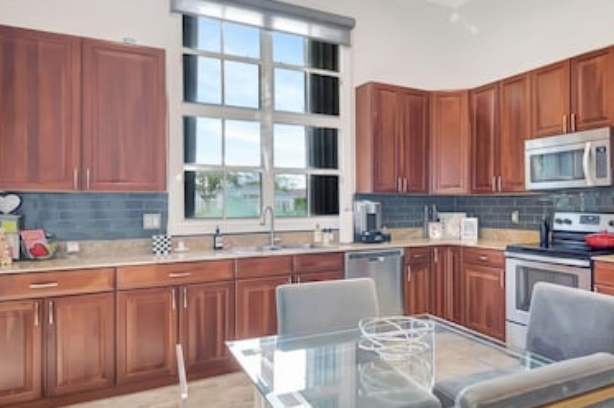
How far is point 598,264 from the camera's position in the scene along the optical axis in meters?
3.03

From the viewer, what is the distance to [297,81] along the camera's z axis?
4739 mm

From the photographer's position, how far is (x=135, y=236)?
4.00 metres

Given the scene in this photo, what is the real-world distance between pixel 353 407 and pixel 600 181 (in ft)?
9.28

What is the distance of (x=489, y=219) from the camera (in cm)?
482

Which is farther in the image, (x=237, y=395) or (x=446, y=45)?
(x=446, y=45)

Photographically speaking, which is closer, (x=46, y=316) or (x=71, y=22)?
(x=46, y=316)

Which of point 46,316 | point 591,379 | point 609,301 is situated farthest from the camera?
point 46,316

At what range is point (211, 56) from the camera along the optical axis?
437 centimetres

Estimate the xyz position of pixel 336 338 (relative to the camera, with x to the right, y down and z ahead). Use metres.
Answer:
(0.14, 0.61, 2.17)

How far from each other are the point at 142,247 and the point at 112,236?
228mm

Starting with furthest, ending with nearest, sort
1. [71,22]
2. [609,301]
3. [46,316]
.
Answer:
[71,22]
[46,316]
[609,301]

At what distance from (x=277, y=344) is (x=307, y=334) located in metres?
0.17

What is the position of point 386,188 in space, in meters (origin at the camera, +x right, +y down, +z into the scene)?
(0.79, -0.15, 4.66)

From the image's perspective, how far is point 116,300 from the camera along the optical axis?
3368 millimetres

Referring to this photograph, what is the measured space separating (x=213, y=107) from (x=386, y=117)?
1.60m

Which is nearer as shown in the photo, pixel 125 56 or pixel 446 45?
pixel 125 56

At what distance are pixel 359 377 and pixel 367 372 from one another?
54 mm

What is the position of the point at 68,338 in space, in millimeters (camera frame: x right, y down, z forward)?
(-1460, 841, 3247)

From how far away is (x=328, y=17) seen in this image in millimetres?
4665

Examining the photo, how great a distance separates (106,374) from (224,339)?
772mm

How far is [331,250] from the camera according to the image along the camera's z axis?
13.2 ft

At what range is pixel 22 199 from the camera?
3.68m
